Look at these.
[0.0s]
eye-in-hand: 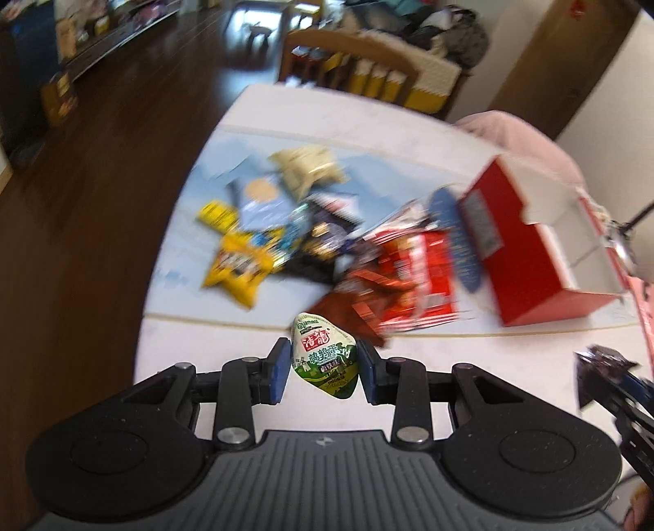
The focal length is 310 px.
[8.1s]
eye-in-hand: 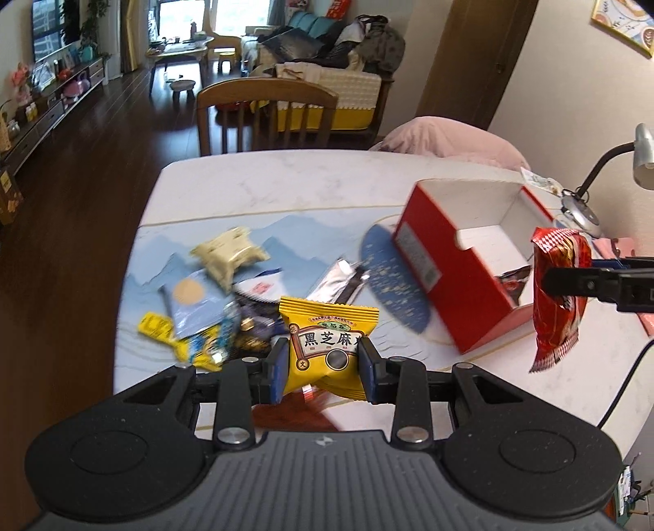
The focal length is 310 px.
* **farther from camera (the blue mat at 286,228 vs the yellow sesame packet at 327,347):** the blue mat
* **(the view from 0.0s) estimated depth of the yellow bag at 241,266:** 265 millimeters
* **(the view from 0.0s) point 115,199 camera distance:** 1116 millimeters
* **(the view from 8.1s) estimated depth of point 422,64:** 1784 millimeters
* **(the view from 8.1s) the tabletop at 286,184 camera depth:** 501 millimeters
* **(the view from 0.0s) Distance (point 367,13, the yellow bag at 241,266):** 2577 millimeters
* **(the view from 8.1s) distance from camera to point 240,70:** 3153 millimeters
